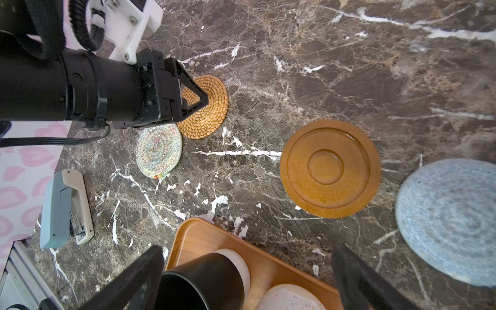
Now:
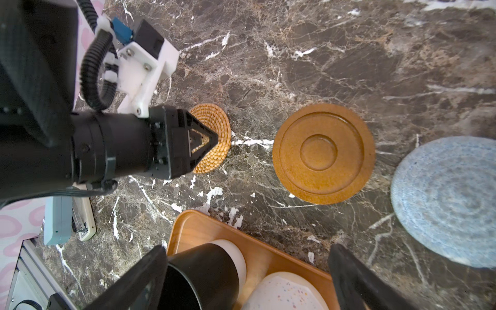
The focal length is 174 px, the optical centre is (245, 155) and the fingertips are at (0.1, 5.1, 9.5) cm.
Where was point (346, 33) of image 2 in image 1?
[354, 53]
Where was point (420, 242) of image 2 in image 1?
[423, 259]
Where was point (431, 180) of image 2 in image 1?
[434, 200]
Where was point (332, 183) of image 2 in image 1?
[339, 197]
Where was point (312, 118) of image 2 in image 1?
[320, 133]
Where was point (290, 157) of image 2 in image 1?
[297, 170]
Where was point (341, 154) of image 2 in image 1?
[348, 170]
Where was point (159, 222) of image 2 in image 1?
[161, 228]
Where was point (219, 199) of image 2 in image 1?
[224, 208]
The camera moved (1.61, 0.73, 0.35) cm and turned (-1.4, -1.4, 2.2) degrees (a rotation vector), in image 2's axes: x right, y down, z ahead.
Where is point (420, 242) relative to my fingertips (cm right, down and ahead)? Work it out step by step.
Same point in image 1: (423, 259)
Lens distortion: small
Corrected for the turn = (423, 259) rotated by (1.4, 1.4, -2.2) degrees = (433, 249)
Disparity in x = 433 - 420 = 13 px
Pixels from centre = 433 - 245 = 188 px
Depth = (focal length × move right - pixels from centre × move ahead) / disparity = (174 × 1.61 - 188 × 0.35) / 13 = (280.14 - 65.8) / 13 = 214.34 / 13 = 16.5 cm
Right of the camera ≈ 16.6 cm
Down from the camera ≈ 7.7 cm
From the fingertips = (right, down, depth) - fingertips = (16.6, 7.7, 16.5) - (0.1, 5.1, 9.5) = (16.5, 2.6, 7.0) cm
Between the fingers? no
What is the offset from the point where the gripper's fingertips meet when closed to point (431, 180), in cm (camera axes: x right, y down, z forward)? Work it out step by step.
Same point in image 1: (434, 200)
Lens distortion: small
Corrected for the turn = (434, 200) rotated by (1.4, 1.4, -2.2) degrees = (444, 189)
Disparity in x = 444 - 431 = 13 px
Pixels from centre = 444 - 245 = 199 px
Depth = (focal length × move right - pixels from centre × move ahead) / disparity = (174 × 1.61 - 199 × 0.35) / 13 = (280.14 - 69.65) / 13 = 210.49 / 13 = 16.2 cm
Right of the camera = (x - centre x) × depth / focal length = (431 - 245) × 16.2 / 174 = 17.3 cm
Down from the camera = (y - centre y) × depth / focal length = (180 - 155) × 16.2 / 174 = 2.3 cm
From the fingertips = (right, down, depth) - fingertips = (17.3, 2.3, 16.2) - (0.1, 5.1, 9.5) = (17.2, -2.8, 6.7) cm
Between the fingers? no
